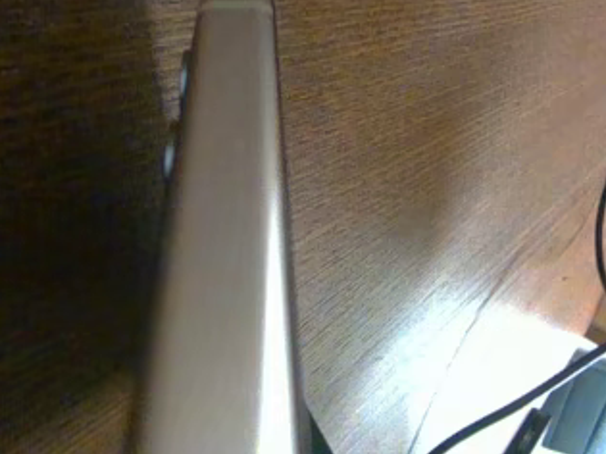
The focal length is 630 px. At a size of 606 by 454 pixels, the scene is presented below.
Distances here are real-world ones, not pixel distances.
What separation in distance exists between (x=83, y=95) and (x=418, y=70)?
0.297ft

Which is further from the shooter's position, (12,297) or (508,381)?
(508,381)

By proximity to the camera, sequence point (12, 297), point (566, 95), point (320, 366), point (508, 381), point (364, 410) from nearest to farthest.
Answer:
1. point (12, 297)
2. point (320, 366)
3. point (364, 410)
4. point (566, 95)
5. point (508, 381)

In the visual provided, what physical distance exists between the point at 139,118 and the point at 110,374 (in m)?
0.04

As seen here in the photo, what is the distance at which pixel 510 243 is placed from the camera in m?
0.28

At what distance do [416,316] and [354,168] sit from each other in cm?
9.1

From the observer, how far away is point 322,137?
0.12m

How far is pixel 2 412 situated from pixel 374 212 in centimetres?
9.6

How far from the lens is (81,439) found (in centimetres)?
9.6

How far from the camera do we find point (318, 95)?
11.2 centimetres

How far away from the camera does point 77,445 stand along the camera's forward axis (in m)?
0.10

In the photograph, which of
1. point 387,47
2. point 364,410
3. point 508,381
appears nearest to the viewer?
point 387,47

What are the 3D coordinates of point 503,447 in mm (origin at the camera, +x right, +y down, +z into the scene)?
(182, 201, 604)

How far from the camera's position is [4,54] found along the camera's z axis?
60 millimetres

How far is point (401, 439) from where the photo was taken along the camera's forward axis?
260 mm

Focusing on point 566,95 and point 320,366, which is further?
point 566,95

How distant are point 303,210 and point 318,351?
0.154 feet

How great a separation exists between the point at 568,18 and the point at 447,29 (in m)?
0.10

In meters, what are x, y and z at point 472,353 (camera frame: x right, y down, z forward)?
(0.079, 0.059, 0.307)

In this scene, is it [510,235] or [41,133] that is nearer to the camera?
[41,133]

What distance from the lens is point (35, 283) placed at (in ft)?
0.25

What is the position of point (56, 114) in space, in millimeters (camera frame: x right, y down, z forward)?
(-28, -13, 68)

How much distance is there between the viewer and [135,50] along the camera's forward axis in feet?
0.24
